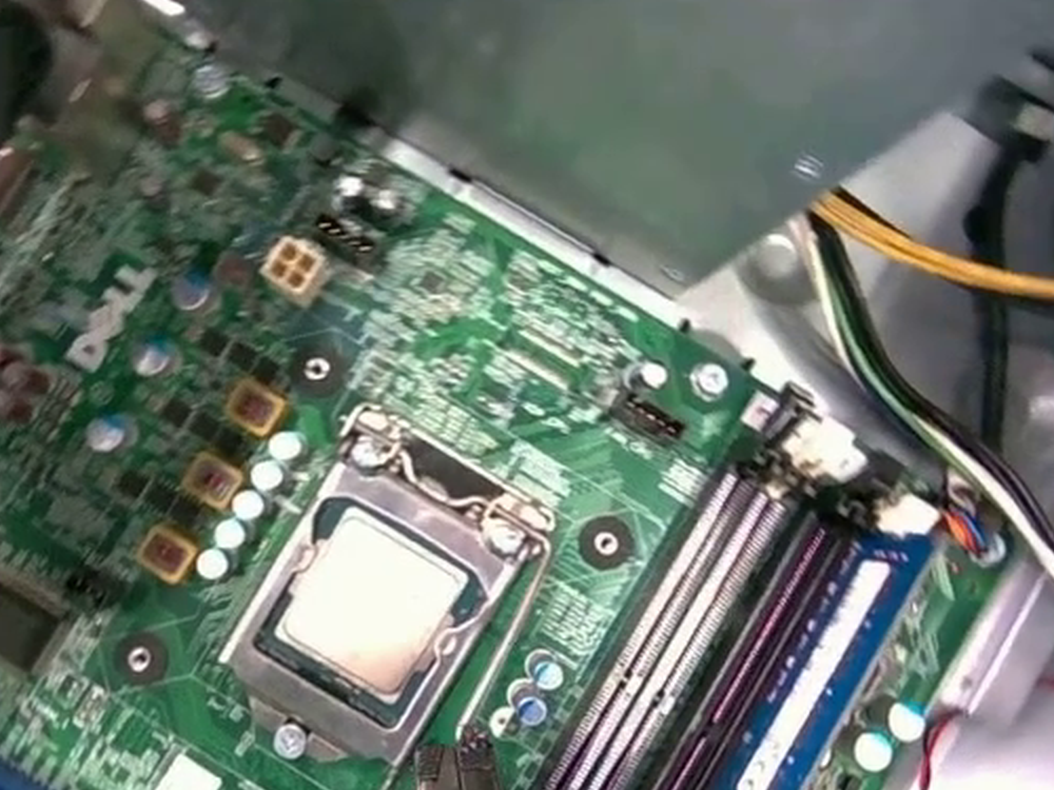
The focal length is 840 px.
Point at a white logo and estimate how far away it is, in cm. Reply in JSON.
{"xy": [133, 283], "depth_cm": 18.9}
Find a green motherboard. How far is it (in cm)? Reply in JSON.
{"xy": [176, 325], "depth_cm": 18.9}
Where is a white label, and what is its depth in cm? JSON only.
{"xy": [867, 582], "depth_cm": 16.6}
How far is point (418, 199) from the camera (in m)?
0.19
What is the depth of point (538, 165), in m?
0.17
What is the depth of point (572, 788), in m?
0.18
